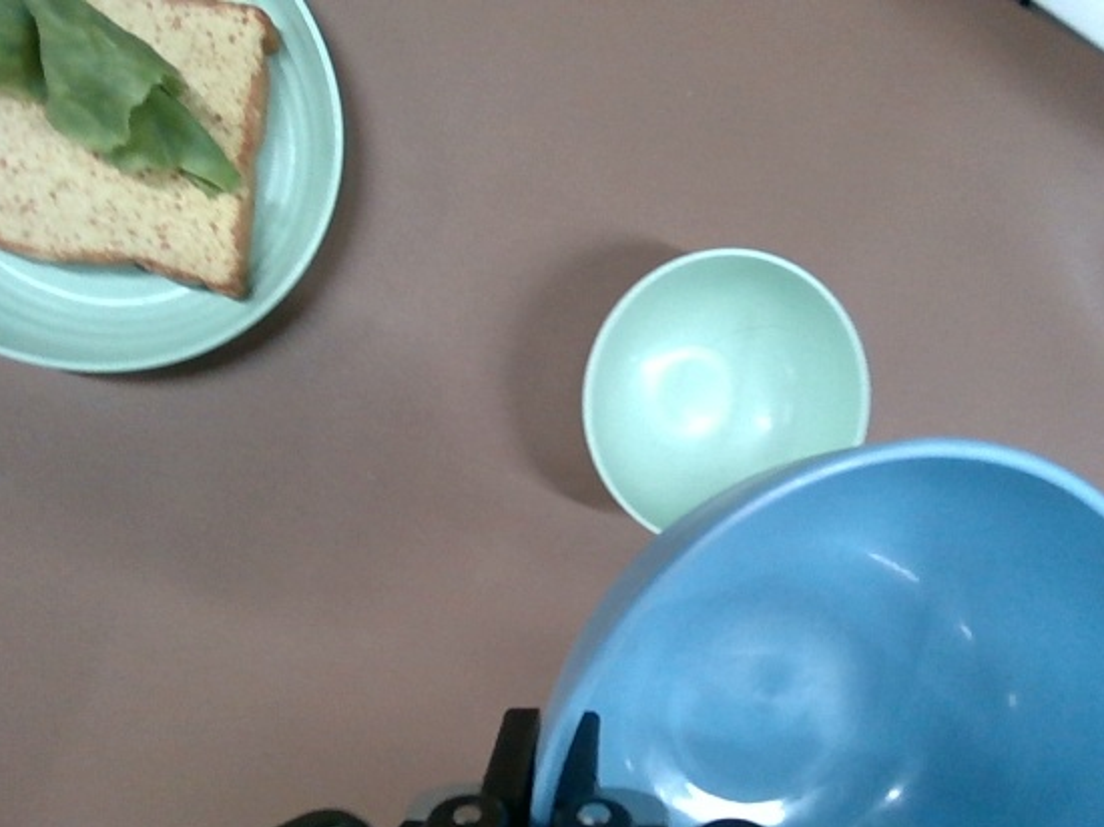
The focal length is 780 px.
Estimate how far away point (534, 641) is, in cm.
40.1
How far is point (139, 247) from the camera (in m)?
0.316
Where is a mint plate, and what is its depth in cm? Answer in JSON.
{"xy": [302, 223], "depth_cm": 33.3}
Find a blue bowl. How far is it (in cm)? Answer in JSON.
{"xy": [894, 685], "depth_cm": 19.6}
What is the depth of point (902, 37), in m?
0.398
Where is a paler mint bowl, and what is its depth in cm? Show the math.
Pixel: (727, 384)
Opposite edges: (584, 430), (848, 316)
Size in pixels = sqrt((848 - 584)^2 + (430 - 316)^2) = 288 px
Physical size ≈ 13.5 cm
Distance = focal length * physical size / size in pixels = 780 * 13.5 / 288 = 36.6 cm
